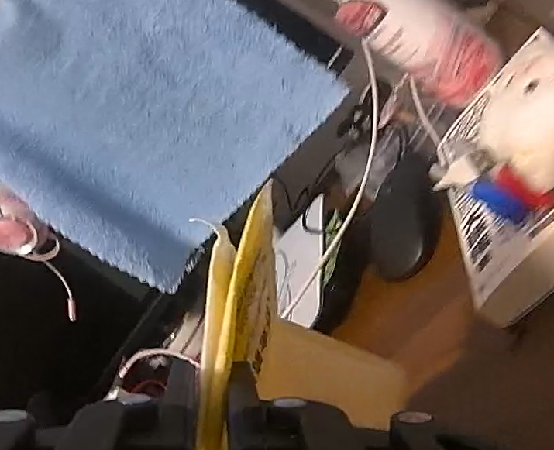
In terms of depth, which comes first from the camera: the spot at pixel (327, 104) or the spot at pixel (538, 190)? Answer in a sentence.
The spot at pixel (538, 190) is closer.
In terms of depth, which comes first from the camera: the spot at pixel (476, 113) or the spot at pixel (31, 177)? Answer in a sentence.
The spot at pixel (476, 113) is closer.
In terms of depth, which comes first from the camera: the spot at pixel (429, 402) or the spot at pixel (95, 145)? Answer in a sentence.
The spot at pixel (429, 402) is closer.
